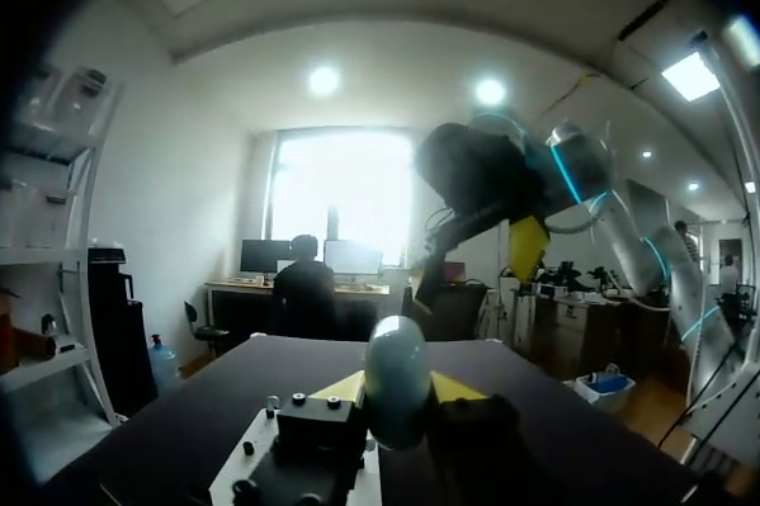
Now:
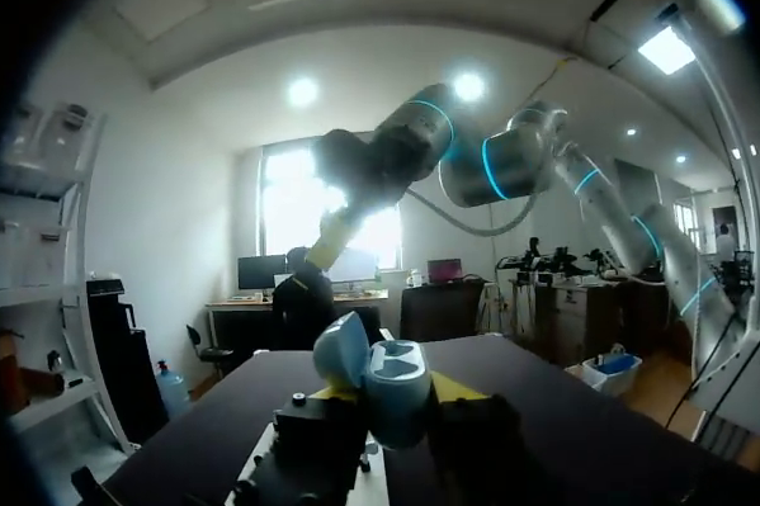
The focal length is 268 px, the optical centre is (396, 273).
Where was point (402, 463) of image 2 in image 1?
[399, 461]
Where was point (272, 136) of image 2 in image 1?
[288, 121]
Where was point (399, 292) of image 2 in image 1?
[400, 289]
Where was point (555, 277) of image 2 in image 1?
[557, 290]
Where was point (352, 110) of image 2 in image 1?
[371, 104]
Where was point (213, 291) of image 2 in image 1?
[215, 270]
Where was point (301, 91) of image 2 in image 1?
[322, 80]
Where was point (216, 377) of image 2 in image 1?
[209, 356]
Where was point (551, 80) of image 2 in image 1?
[572, 94]
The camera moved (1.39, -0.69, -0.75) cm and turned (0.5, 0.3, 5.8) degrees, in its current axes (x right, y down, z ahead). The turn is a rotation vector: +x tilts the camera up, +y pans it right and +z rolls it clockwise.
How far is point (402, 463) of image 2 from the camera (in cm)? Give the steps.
Same point in image 1: (399, 461)
Lens distortion: too large to triangulate
Depth by eye ~ 23.5 cm
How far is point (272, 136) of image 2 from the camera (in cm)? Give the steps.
Same point in image 1: (288, 121)
Lens distortion: too large to triangulate
Depth by eye ~ 245.6 cm
